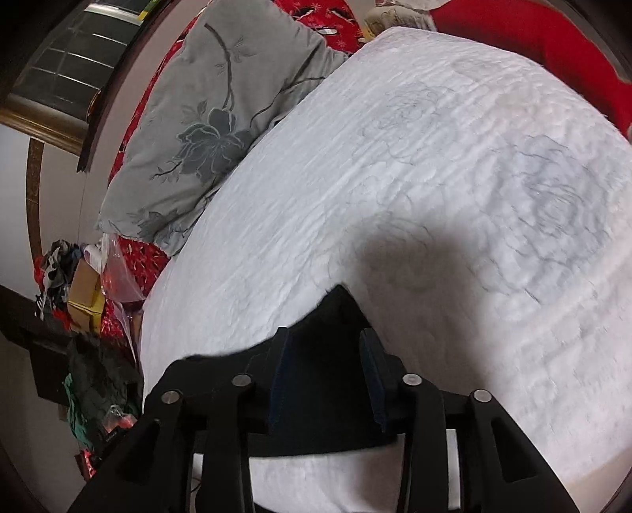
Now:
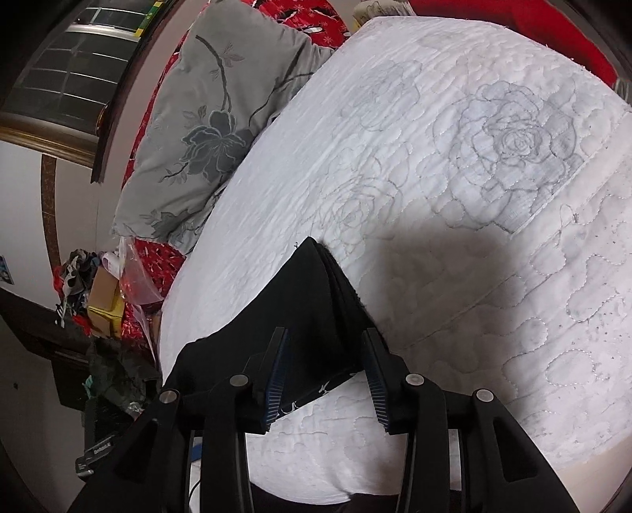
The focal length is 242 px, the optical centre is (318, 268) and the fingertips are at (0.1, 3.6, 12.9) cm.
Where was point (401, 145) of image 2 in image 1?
[437, 186]
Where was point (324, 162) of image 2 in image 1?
[344, 187]
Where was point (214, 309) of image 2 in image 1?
[208, 325]
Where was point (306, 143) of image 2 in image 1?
[320, 158]
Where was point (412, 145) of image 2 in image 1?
[450, 189]
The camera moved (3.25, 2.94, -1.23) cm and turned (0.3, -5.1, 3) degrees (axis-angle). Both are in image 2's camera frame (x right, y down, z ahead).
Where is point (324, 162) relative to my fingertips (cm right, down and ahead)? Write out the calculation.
Same point in image 1: (344, 187)
Lens distortion: small
Corrected for the turn = (344, 187) rotated by (-0.3, 5.1, -3) degrees = (362, 186)
Disparity in x = 362 − 324 = 38 px
Pixels from centre = 362 − 318 = 44 px
Depth = (focal length × move right − pixels from centre × move ahead) ÷ disparity = (242 × 3.25 − 44 × (-1.23)) ÷ 38 = (786.5 − (-54.12)) ÷ 38 = 840.62 ÷ 38 = 22.1 cm
Right of the camera ≈ 0.6 cm
Down from the camera ≈ -10.4 cm
From the fingertips = (right, down, depth) − fingertips = (0.6, -10.4, 22.1) − (0.1, 3.6, 12.9) = (0.5, -14.0, 9.2) cm
Between the fingers? no
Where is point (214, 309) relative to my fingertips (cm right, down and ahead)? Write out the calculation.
Same point in image 1: (208, 325)
Lens distortion: too large to triangulate
Depth by eye ≈ 34.4 cm
Right of the camera ≈ -16.0 cm
Down from the camera ≈ 6.3 cm
From the fingertips = (right, down, depth) − fingertips = (-16.0, 6.3, 34.4) − (0.1, 3.6, 12.9) = (-16.1, 2.7, 21.5) cm
Between the fingers? no
